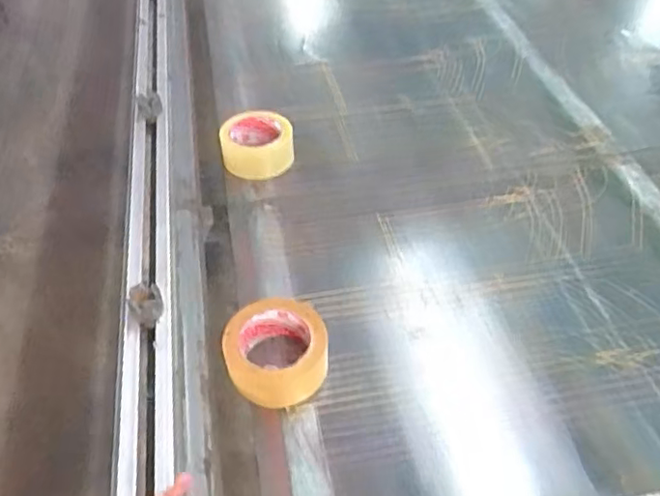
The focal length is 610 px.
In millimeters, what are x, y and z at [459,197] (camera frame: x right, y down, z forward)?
(177, -69, 832)

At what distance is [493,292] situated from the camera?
722mm

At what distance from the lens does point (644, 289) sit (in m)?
0.71

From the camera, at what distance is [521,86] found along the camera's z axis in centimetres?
95.7

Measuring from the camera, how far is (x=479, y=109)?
0.94m

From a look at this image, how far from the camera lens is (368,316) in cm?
70.3

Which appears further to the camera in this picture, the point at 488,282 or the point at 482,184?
the point at 482,184

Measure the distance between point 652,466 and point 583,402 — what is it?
0.08 m

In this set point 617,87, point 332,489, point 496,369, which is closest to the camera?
point 332,489

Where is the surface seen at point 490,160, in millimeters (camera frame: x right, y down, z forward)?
(233, -127, 882)

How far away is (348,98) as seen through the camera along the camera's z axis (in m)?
0.99

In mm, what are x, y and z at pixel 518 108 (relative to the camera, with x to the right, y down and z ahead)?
(288, -212, 929)

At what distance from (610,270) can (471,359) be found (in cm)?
21.4

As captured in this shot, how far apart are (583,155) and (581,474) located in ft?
1.53

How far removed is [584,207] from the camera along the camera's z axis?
806 mm

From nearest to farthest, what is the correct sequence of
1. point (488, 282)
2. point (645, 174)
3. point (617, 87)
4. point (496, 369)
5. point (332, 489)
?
point (332, 489), point (496, 369), point (488, 282), point (645, 174), point (617, 87)

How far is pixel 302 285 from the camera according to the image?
74.9cm

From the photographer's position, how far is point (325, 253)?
771mm

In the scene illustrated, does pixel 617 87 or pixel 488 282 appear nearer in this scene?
pixel 488 282

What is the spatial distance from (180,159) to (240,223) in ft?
0.80

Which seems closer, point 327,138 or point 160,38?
point 327,138

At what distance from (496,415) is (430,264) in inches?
8.02

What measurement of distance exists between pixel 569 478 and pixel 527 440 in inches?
2.01
